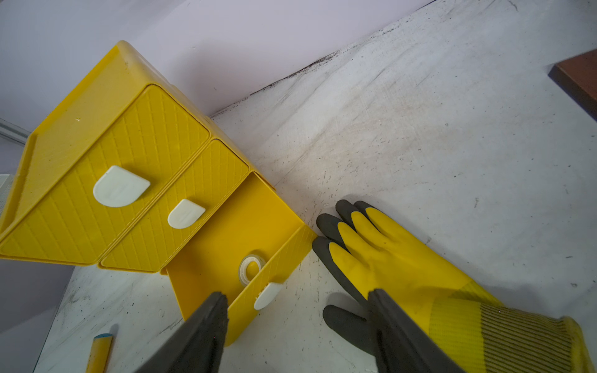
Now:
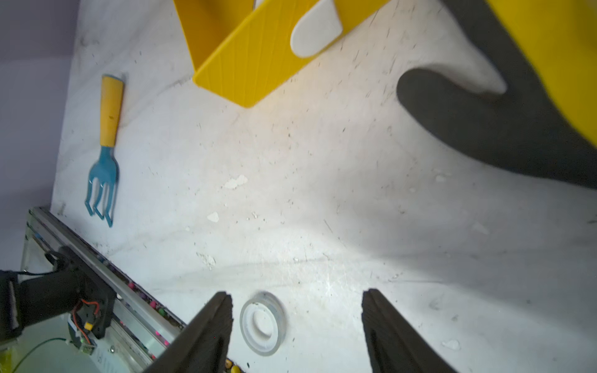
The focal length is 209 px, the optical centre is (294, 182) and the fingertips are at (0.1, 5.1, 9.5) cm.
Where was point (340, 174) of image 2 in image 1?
out of view
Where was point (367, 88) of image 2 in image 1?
[309, 313]
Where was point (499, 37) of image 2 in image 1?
[356, 293]
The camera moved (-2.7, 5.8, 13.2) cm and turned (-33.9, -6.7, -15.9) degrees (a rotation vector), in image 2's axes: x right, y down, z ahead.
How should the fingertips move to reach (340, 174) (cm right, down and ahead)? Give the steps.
Same point in image 1: out of view, so can't triangulate
Estimated depth ≈ 17.4 cm
Right of the camera = (x - centre x) × depth / focal length = (340 - 294) × 17.4 / 209 = 3.8 cm
Down from the camera = (y - centre y) × depth / focal length = (174 - 182) × 17.4 / 209 = -0.7 cm
From the fingertips = (right, down, depth) - fingertips = (3.8, -0.7, 17.4) - (0.1, 5.1, 9.5) = (3.7, -5.8, 7.9) cm
Between the fingers? no
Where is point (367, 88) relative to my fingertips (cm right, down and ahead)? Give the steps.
Same point in image 1: (309, 313)
Lens distortion: small, but non-square pixels can throw off triangulation
Estimated depth ≈ 16.7 cm
Right of the camera ≈ 5.8 cm
Down from the camera ≈ -7.0 cm
From the fingertips = (right, down, depth) - fingertips = (5.8, -7.0, 16.7) - (0.1, 5.1, 9.5) = (5.7, -12.1, 7.2) cm
Between the fingers? no
